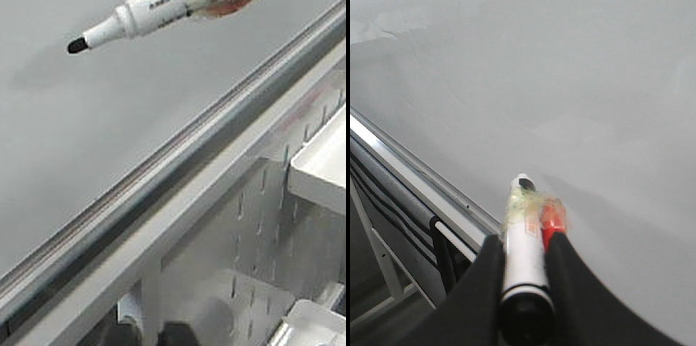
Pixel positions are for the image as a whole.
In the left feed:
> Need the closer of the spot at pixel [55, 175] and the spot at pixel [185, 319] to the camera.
the spot at pixel [55, 175]
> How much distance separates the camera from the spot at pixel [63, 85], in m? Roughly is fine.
0.31 m
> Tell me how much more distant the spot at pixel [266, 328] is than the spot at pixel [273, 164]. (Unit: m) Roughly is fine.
0.15 m
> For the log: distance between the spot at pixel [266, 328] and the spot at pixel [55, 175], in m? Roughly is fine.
0.45 m
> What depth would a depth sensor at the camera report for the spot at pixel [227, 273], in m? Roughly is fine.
0.57 m
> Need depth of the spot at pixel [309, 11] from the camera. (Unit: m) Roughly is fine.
0.55 m
